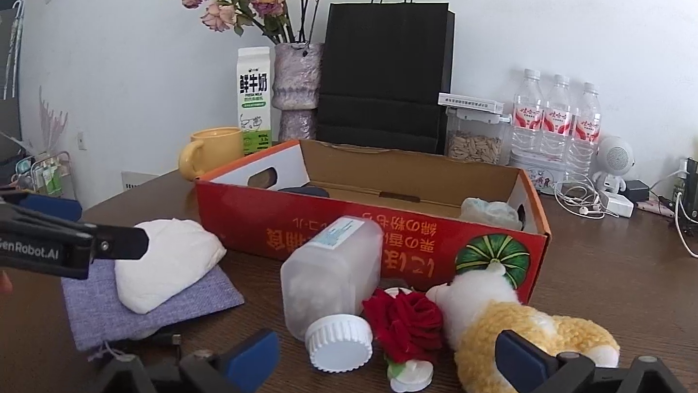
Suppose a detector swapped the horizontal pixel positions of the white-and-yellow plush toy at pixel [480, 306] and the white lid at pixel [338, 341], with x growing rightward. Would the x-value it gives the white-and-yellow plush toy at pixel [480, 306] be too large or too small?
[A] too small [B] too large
[A] too small
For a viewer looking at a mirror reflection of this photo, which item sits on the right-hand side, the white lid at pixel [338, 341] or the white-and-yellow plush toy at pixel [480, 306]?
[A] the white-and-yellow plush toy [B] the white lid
[B] the white lid
